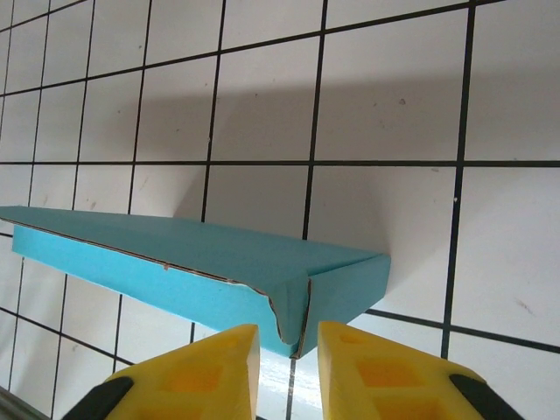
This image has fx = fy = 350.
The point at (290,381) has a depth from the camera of 25.7 cm.
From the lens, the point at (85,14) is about 41.4 cm away.
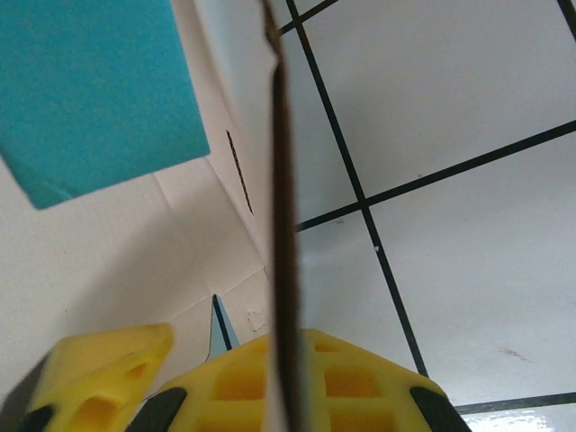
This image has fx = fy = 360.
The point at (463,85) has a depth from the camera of 15.1 cm.
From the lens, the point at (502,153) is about 14.6 cm away.
